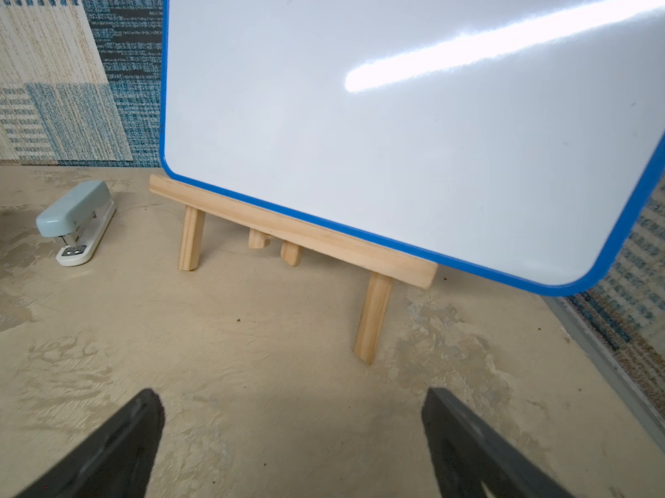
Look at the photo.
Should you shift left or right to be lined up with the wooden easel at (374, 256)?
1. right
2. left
1
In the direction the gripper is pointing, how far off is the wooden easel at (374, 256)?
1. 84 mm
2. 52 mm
1
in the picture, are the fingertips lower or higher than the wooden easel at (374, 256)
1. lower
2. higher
1
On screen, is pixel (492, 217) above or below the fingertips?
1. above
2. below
1
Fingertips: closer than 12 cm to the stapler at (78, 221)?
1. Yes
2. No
2
